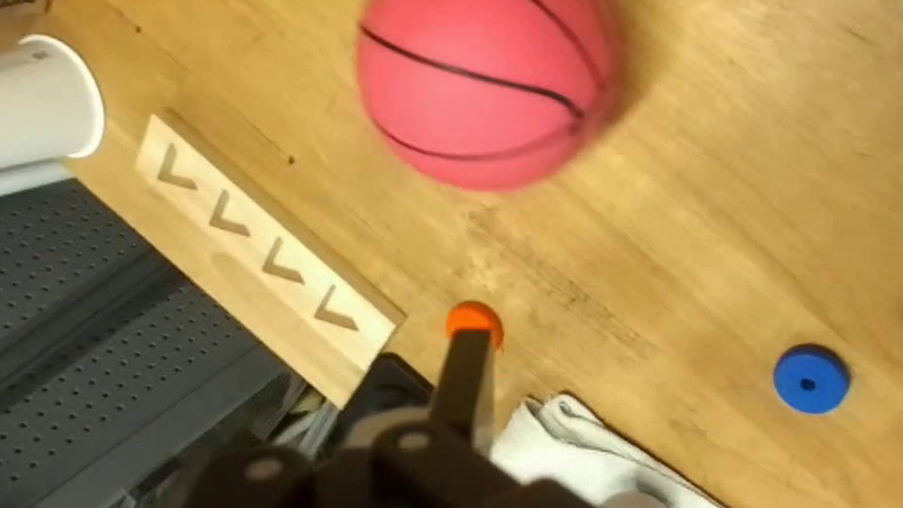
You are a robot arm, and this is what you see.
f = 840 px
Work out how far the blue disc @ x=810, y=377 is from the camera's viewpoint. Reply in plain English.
The scene depth at the blue disc @ x=810, y=377 is 17.4 inches.
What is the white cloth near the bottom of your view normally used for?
A cloth like that is normally used for wiping or drying things.
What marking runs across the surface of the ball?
Curved black lines
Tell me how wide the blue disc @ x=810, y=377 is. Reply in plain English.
The true width of the blue disc @ x=810, y=377 is 1.5 inches.
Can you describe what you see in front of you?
I'm looking down at a wooden tabletop with a pink ball near the top, a blue disc with a hole in it on the right and a small orange object by my gripper. On the left are a strip of wood with four angular notches and a white cylindrical container. A white cloth lies along the bottom, and there are grey perforated panels beyond the table's edge.
